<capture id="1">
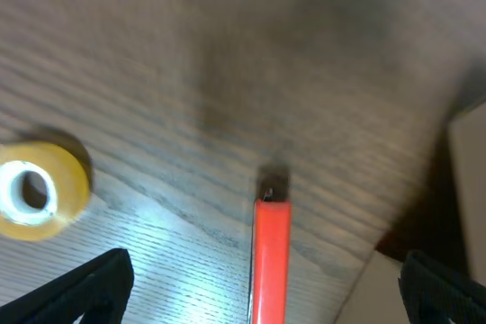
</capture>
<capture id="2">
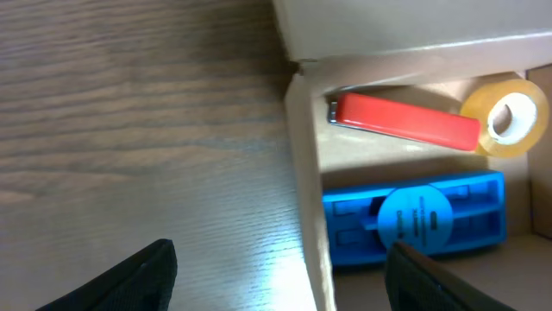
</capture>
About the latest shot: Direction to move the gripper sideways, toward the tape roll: right.
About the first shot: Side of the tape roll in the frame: left.
